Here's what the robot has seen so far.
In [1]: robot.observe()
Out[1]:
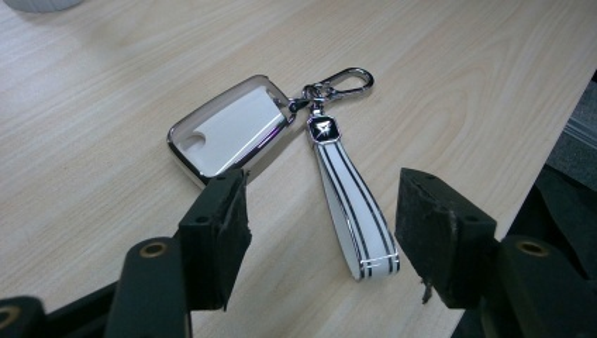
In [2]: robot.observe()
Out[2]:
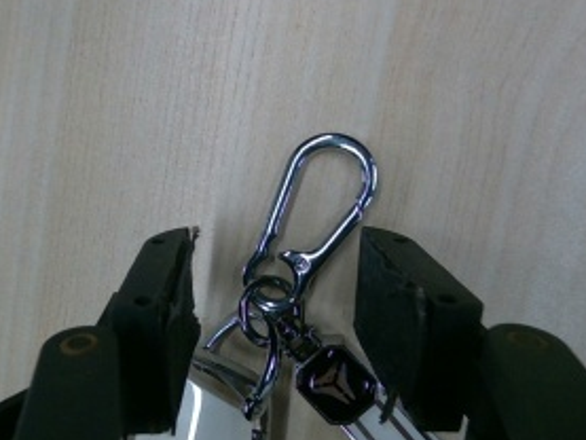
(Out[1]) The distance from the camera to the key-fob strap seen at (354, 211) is 0.13 metres.
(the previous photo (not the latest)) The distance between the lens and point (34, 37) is 0.19 metres.
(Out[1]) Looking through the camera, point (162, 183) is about 0.15 metres away.
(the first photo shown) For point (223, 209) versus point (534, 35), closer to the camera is point (223, 209).
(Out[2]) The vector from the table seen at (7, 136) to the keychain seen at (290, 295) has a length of 0.09 metres.
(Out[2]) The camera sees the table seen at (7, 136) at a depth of 0.12 metres.
